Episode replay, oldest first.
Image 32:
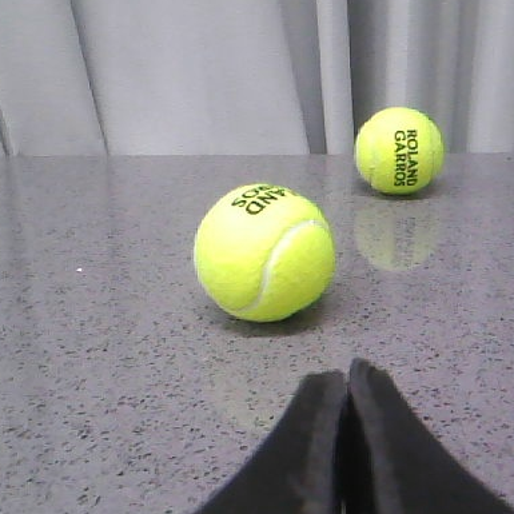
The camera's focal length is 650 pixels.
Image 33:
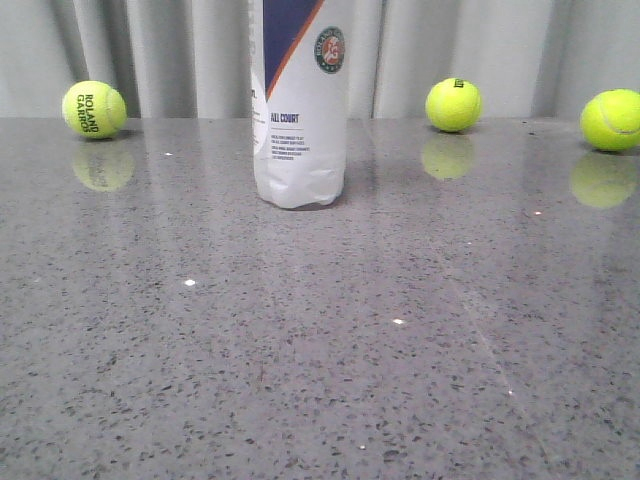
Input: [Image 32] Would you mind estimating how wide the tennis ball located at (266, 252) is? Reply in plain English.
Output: The width of the tennis ball located at (266, 252) is 0.069 m.
